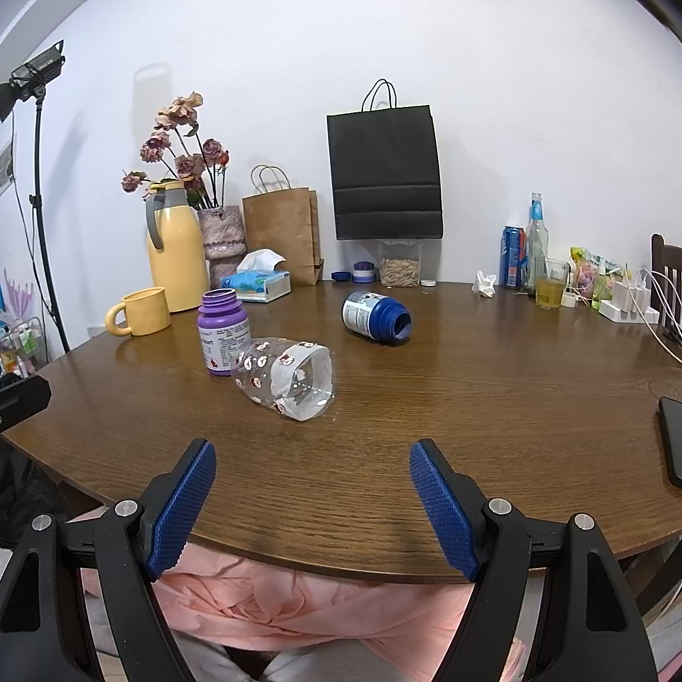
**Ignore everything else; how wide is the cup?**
About 3 inches

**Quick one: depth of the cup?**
About 11 inches

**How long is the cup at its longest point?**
About 4 inches

